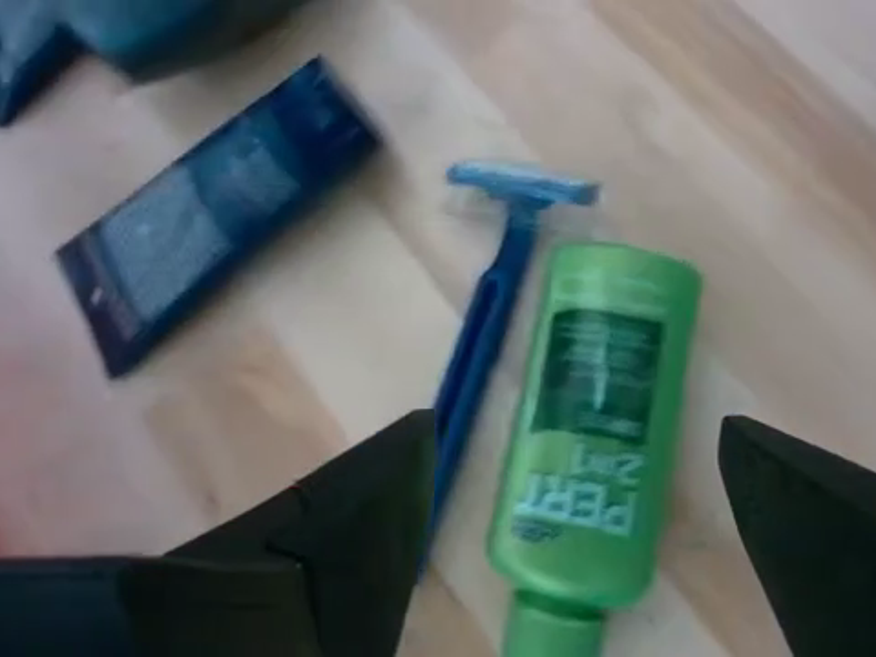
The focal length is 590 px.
end effector approach offset of the blue razor at <488, 329>:
2 inches
the green mini bottle at <594, 429> depth value:
5 inches
